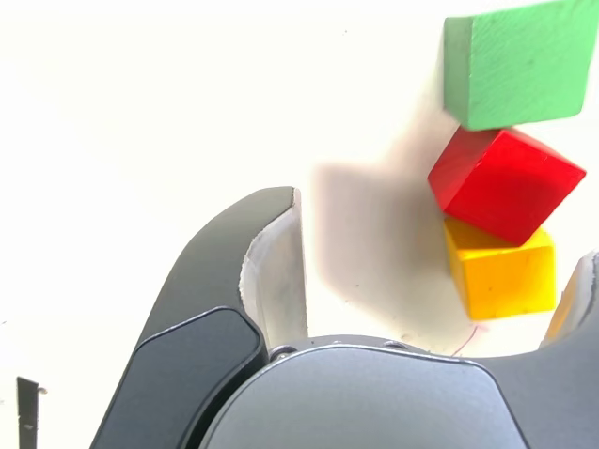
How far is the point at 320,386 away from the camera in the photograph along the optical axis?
0.181 feet

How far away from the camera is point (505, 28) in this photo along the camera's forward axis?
125 millimetres

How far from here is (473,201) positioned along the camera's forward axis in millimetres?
156

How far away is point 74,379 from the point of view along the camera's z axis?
0.320 m

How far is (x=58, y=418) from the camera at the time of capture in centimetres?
35.4

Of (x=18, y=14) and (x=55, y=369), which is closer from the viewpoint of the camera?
(x=18, y=14)

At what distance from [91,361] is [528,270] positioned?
1.068 ft

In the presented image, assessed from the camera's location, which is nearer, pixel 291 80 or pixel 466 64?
pixel 466 64

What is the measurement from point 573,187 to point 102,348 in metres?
0.330

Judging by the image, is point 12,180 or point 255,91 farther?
point 12,180

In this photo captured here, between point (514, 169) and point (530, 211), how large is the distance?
0.85 inches

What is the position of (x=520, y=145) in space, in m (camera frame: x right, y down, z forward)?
(0.086, -0.031, 0.142)

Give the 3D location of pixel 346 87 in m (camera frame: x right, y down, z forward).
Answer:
(0.023, -0.066, 0.178)

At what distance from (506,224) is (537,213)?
1.2 centimetres

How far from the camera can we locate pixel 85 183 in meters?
0.221

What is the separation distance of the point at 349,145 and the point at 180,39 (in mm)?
98

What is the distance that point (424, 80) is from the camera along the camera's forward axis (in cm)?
17.2

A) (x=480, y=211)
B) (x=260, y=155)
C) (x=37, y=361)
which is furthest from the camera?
(x=37, y=361)

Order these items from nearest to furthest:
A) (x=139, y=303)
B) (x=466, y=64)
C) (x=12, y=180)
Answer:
1. (x=466, y=64)
2. (x=12, y=180)
3. (x=139, y=303)

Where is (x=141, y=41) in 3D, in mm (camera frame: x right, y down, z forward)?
(-78, -90, 178)

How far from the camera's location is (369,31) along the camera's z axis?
0.541 ft

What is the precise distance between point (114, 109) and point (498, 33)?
18.3cm

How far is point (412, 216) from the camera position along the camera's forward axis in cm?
20.6
